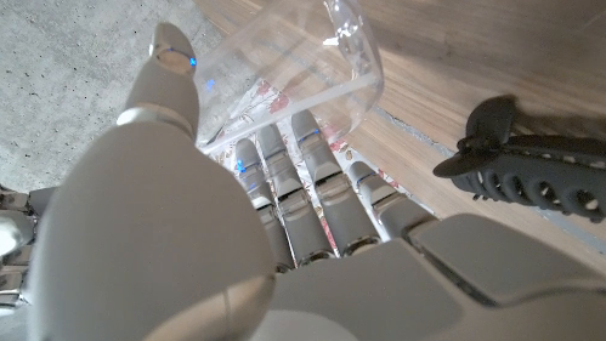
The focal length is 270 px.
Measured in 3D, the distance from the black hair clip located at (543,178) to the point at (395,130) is 0.194 m.
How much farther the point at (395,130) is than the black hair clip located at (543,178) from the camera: 0.188 m.
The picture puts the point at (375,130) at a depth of 0.383 m.
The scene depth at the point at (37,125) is 0.591 m.
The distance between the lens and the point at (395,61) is 0.215 m.
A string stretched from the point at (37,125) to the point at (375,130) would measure 0.781 m.
